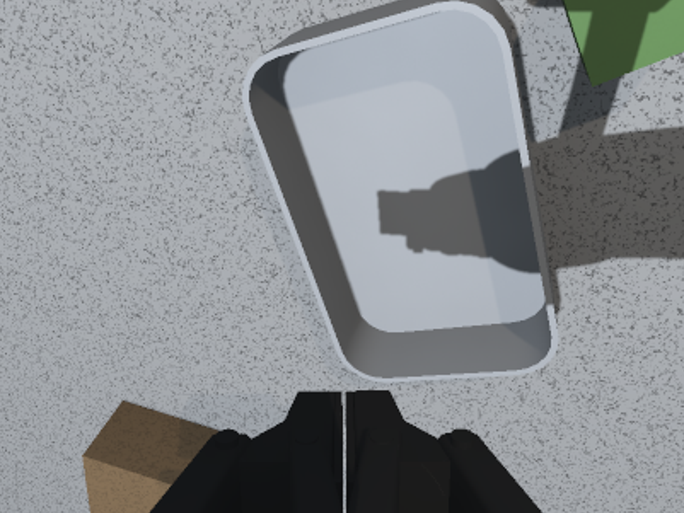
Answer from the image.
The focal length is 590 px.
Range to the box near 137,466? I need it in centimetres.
34.9 cm
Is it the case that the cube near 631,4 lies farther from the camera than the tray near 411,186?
no
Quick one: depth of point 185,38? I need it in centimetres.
24.4 cm
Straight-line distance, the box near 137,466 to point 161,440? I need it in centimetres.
2.1 cm
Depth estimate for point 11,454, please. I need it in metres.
0.456 m
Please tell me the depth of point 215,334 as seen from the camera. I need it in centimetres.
33.3 cm
